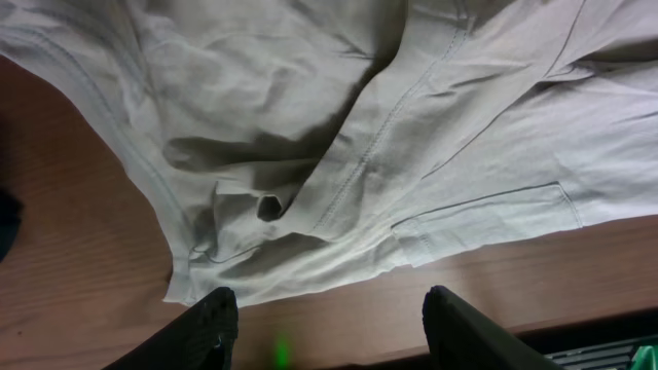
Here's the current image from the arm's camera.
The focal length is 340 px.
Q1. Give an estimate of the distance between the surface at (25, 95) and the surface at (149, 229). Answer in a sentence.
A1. In the real scene, the surface at (25, 95) and the surface at (149, 229) are separated by 10.1 centimeters, point to point.

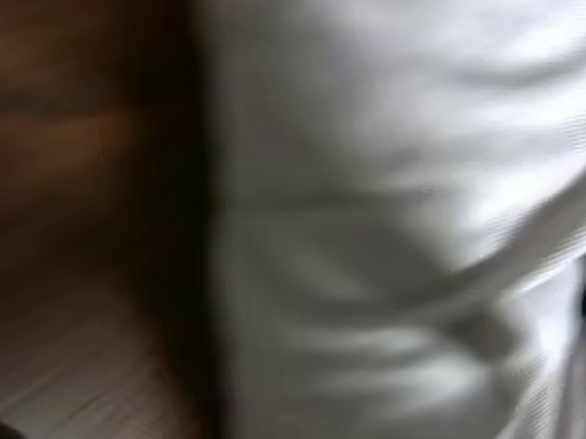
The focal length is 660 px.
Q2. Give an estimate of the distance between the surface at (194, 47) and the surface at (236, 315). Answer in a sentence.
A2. In the real scene, the surface at (194, 47) and the surface at (236, 315) are separated by 4.9 centimeters, point to point.

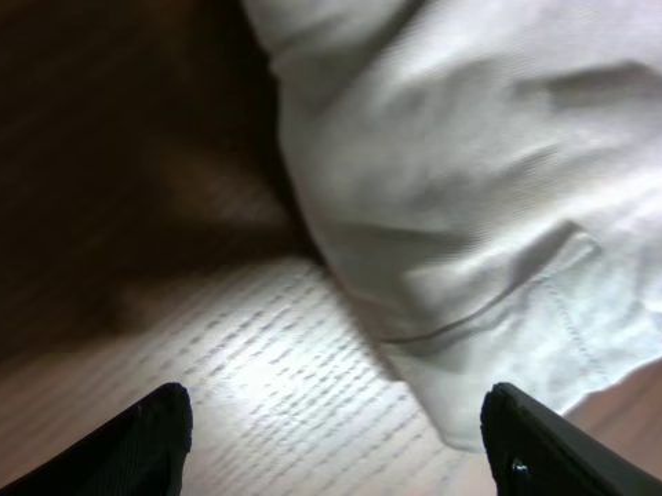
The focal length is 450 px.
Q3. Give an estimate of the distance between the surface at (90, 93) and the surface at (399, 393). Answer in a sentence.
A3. In the real scene, the surface at (90, 93) and the surface at (399, 393) are separated by 12.4 centimeters, point to point.

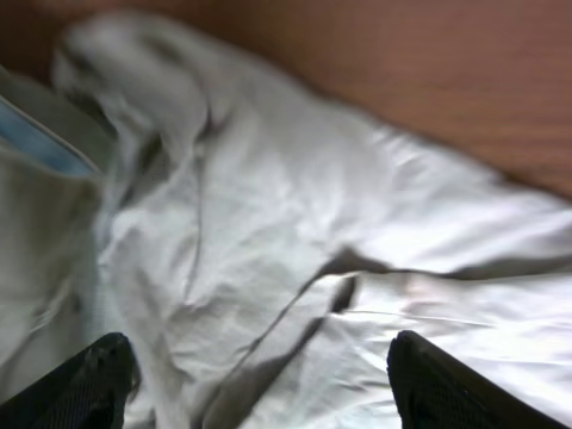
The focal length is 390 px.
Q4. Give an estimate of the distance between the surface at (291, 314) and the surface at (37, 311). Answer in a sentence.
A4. In the real scene, the surface at (291, 314) and the surface at (37, 311) are separated by 13.9 centimeters, point to point.

